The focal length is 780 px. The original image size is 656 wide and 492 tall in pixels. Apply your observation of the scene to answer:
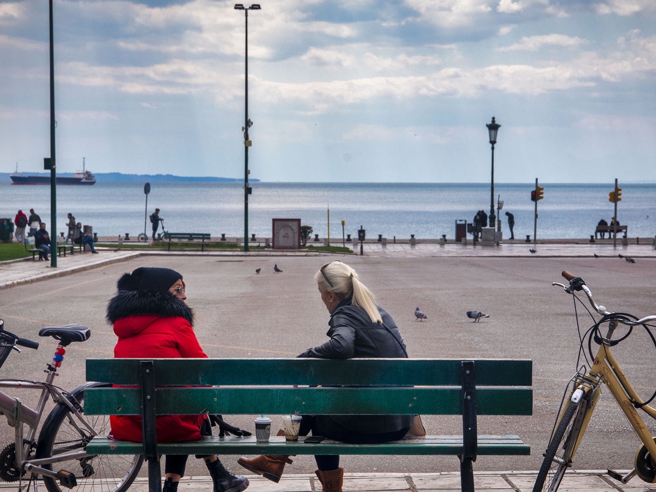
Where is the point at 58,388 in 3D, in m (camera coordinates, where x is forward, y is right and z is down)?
(4.95, -1.69, 0.90)

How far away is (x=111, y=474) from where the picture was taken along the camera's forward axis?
5.17 meters

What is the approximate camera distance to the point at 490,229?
42677 mm

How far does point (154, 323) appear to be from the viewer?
470 cm

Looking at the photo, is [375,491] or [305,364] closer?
[305,364]

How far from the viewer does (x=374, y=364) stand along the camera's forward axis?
4.31 m

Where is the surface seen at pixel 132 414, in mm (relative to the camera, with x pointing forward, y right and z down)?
(4349, -1077, 930)

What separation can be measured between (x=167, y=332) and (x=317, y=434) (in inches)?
42.6

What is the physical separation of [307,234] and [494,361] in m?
37.5

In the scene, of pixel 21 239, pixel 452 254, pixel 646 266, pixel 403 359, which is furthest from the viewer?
pixel 21 239

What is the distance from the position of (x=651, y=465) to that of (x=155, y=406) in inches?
116

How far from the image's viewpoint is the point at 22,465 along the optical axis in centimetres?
476

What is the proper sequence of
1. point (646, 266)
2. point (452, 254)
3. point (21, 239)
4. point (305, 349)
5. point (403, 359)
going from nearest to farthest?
point (403, 359) < point (305, 349) < point (646, 266) < point (452, 254) < point (21, 239)

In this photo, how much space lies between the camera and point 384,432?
4470 mm

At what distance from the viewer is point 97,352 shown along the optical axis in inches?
416

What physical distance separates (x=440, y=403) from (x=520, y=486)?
4.49 ft

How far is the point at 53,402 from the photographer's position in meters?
5.29

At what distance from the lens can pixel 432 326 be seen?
12752 mm

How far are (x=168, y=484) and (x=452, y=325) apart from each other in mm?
8714

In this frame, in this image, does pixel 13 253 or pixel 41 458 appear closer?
pixel 41 458

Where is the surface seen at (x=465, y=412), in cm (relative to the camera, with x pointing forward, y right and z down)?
(431, 76, 92)

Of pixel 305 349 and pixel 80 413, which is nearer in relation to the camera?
pixel 80 413

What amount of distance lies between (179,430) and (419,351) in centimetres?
627
